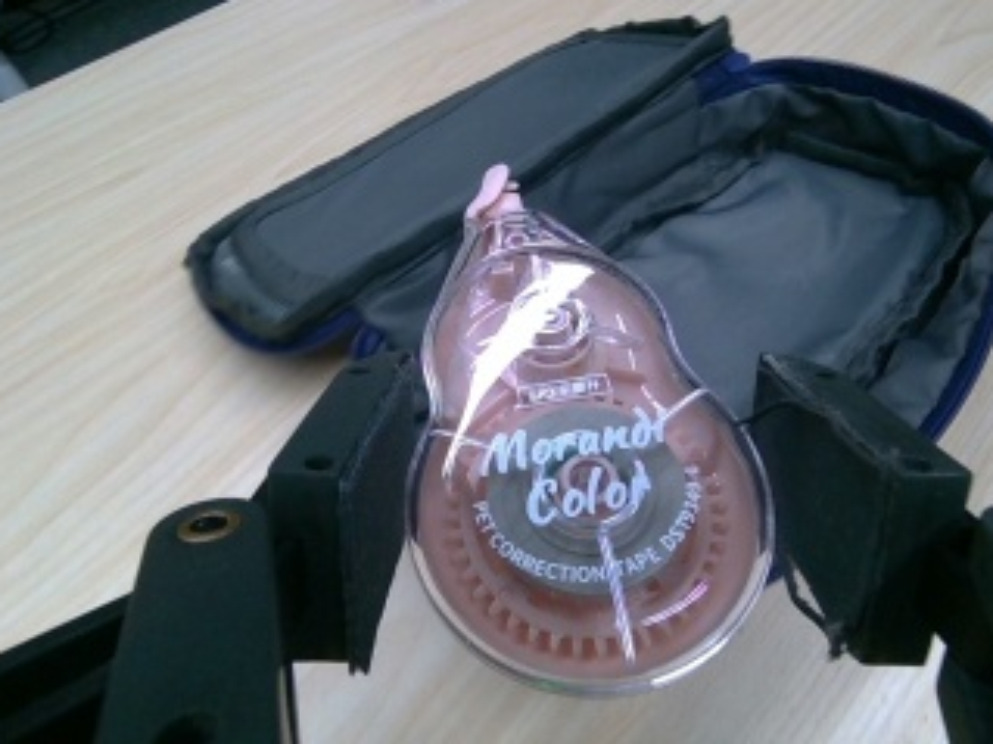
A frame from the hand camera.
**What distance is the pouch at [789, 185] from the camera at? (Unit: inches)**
10.5 inches

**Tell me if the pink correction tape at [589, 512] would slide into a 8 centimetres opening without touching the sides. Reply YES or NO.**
YES

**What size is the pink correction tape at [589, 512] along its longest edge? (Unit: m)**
0.066 metres

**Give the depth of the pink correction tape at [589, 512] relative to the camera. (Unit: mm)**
87 millimetres

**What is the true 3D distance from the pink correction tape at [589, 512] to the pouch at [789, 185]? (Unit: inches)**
8.8 inches

